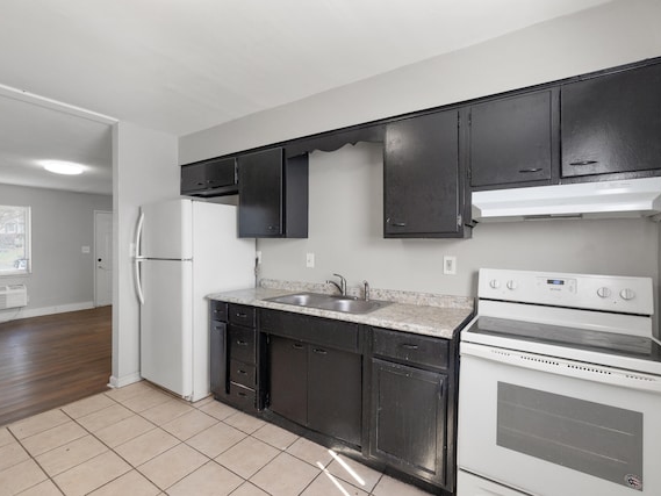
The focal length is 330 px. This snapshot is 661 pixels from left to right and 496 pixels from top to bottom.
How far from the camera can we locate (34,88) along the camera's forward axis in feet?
7.82

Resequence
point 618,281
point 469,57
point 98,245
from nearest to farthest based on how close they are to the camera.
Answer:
point 618,281, point 469,57, point 98,245

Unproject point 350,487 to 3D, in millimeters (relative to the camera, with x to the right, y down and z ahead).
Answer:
(106, 1315, 1818)

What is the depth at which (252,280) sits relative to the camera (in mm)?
3183

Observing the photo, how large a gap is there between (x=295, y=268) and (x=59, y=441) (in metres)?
2.05

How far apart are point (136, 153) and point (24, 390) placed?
2.42 m

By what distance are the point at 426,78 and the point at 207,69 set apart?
1.45 meters

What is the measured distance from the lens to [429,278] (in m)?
2.30

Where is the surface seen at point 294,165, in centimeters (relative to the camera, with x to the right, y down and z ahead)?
(-31, -70, 277)

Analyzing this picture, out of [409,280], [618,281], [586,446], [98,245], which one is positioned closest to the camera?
[586,446]

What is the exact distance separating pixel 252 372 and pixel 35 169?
472 centimetres

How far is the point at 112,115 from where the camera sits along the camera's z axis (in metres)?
2.92

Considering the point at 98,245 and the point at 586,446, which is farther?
the point at 98,245

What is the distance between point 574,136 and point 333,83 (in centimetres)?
154

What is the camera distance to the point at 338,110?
96.7 inches

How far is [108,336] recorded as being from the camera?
470 cm

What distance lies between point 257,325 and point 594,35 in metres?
2.57

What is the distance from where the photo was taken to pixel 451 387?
5.52 ft

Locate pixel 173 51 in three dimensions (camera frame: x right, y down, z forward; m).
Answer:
(-0.96, -1.20, 1.98)

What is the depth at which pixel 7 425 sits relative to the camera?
2.36 meters

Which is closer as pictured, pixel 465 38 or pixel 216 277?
pixel 465 38

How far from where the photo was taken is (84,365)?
3.57m
